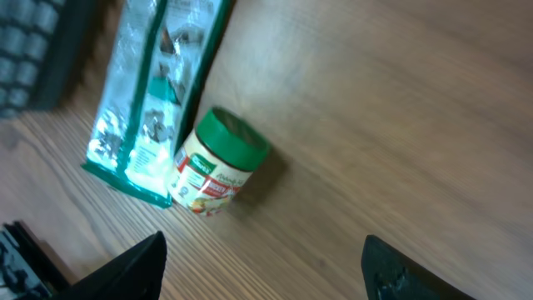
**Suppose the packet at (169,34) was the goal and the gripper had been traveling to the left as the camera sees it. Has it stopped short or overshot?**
Stopped short.

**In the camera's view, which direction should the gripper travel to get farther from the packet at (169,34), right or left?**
Right.

